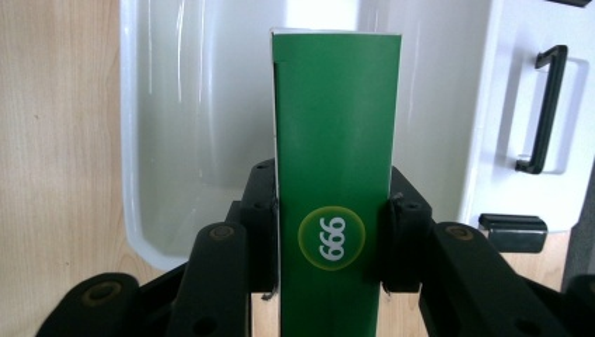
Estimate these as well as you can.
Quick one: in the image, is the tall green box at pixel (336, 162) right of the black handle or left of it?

left

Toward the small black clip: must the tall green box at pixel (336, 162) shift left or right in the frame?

right

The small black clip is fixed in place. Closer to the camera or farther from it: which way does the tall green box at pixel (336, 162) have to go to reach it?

farther

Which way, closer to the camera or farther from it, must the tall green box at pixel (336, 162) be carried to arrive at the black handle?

farther

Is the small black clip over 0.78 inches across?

yes

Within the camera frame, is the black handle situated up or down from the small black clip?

up

